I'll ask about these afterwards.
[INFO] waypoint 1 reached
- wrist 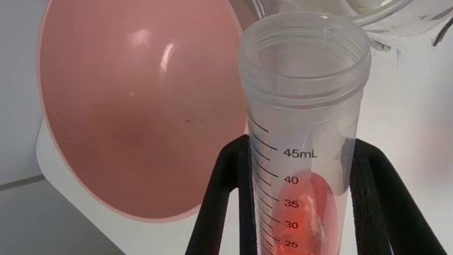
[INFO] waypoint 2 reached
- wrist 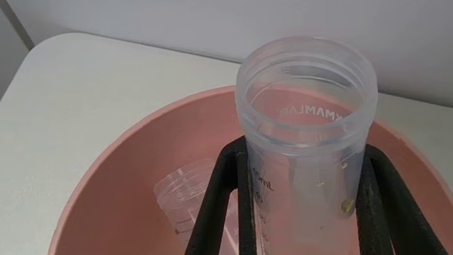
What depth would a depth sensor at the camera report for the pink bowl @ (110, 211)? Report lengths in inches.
7 inches
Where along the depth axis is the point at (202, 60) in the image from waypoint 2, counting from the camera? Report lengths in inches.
11 inches
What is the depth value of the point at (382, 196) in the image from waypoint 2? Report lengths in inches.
4 inches
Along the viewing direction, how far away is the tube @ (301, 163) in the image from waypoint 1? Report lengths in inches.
4 inches
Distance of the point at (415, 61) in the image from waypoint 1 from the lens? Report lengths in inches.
9 inches
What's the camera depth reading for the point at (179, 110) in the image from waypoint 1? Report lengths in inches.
12 inches
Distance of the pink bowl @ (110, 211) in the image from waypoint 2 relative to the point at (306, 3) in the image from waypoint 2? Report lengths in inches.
6 inches
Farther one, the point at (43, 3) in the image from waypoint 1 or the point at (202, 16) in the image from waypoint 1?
the point at (43, 3) in the image from waypoint 1
